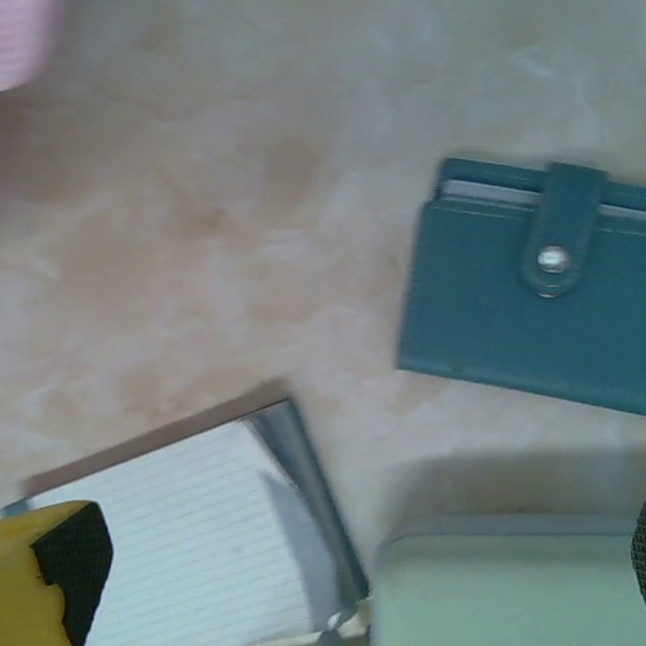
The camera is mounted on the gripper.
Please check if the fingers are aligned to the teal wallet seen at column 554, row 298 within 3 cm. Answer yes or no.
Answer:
no
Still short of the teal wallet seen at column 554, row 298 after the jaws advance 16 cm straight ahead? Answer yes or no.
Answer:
no
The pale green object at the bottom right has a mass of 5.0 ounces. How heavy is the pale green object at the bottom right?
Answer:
The pale green object has a mass of 5.0 ounces.
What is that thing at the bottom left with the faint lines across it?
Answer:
It is an open notebook with lined white pages.
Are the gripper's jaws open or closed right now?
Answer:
They are open.
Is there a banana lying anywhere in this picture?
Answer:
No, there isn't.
